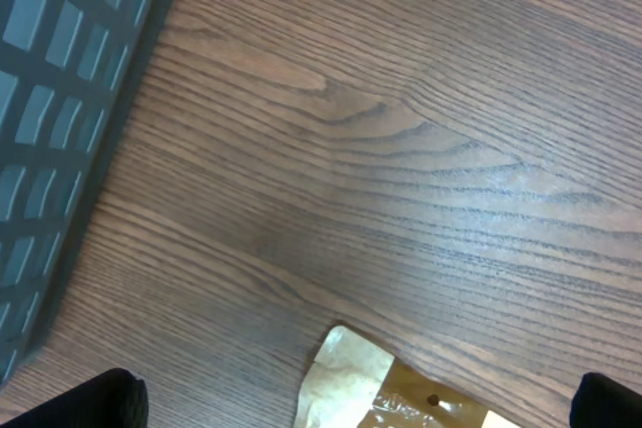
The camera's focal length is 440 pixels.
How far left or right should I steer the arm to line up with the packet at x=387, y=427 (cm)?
About 2.3 centimetres to the right.

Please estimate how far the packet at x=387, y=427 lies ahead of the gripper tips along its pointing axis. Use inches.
4.5 inches.

